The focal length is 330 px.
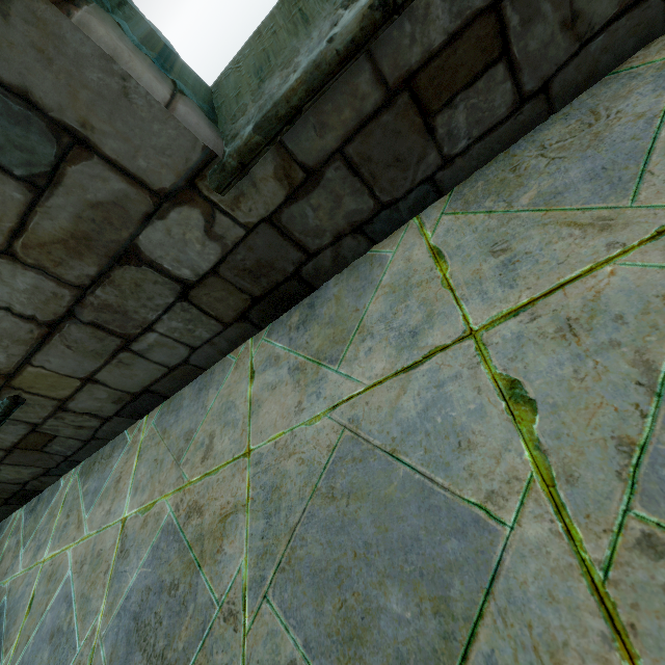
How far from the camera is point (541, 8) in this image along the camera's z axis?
1.12m

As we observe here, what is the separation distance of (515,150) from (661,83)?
18.1 inches

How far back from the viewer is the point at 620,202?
108 cm

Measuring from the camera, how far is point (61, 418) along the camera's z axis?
2.42 metres

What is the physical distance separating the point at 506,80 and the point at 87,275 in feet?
6.52

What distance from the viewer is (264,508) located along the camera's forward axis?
1.46 meters

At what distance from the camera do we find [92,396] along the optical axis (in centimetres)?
230

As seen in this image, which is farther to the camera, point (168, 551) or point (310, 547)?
point (168, 551)

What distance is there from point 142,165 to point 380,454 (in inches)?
55.8

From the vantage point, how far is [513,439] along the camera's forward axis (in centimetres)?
98

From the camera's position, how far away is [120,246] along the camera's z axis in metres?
1.50

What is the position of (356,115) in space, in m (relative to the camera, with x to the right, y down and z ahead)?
(0.09, -0.83, 1.27)

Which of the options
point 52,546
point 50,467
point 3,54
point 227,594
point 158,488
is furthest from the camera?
point 50,467

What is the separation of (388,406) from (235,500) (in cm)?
91

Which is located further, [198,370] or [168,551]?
[198,370]

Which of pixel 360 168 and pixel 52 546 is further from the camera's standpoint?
pixel 52 546

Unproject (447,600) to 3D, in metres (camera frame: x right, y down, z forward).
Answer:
(0.32, 0.74, 0.92)

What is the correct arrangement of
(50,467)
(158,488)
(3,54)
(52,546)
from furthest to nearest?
1. (50,467)
2. (52,546)
3. (158,488)
4. (3,54)

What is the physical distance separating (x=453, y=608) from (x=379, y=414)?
604 mm

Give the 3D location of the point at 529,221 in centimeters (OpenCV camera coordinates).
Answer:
(74, -42, 125)

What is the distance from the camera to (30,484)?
317cm

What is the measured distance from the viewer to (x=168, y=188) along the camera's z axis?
1.36 meters

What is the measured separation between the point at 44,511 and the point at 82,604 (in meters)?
1.54
